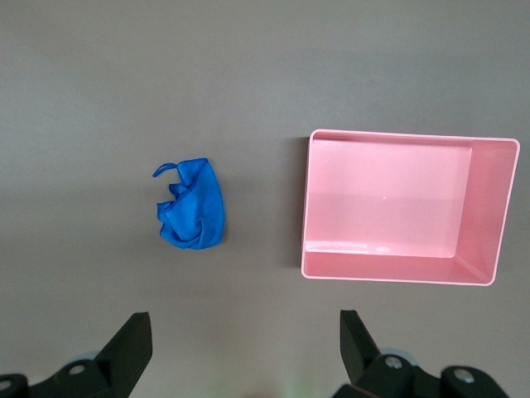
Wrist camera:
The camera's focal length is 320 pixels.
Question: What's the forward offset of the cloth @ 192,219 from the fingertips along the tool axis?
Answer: 0.413 metres or so.

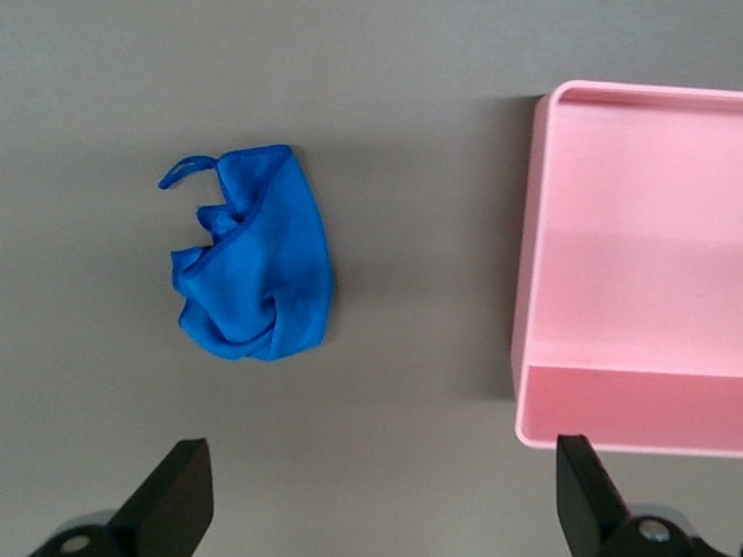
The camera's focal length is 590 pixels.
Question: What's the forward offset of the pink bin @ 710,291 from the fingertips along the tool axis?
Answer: 0.300 metres or so.

